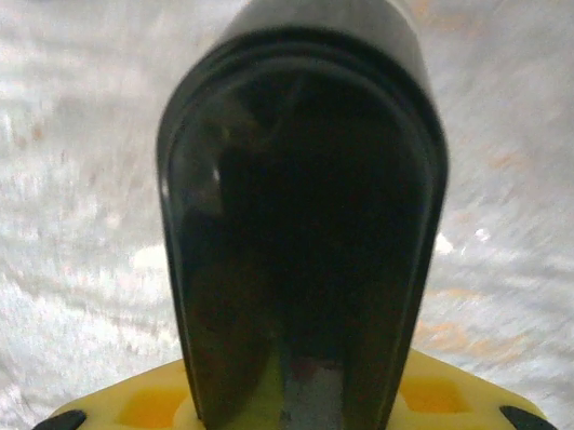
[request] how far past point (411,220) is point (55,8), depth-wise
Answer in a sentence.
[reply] The additional distance from the camera to point (55,8), beyond point (411,220), is 83 mm.
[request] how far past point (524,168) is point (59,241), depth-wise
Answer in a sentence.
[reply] The additional distance from the camera to point (59,241), beyond point (524,168), is 30 mm.
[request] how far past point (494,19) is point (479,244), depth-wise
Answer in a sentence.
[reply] The additional distance from the camera to point (479,244), beyond point (494,19), is 24 mm.
